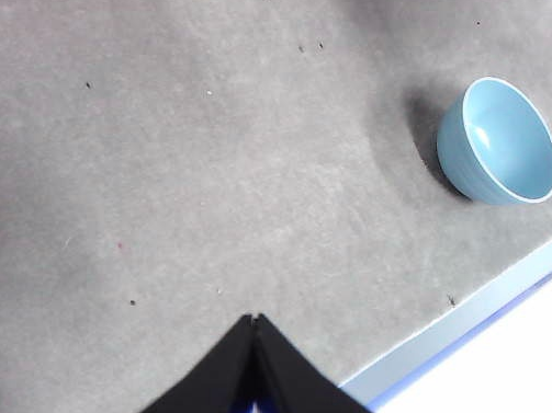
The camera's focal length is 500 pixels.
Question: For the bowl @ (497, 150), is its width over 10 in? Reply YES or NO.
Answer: NO

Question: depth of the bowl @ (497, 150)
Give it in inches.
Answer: approximately 19 in

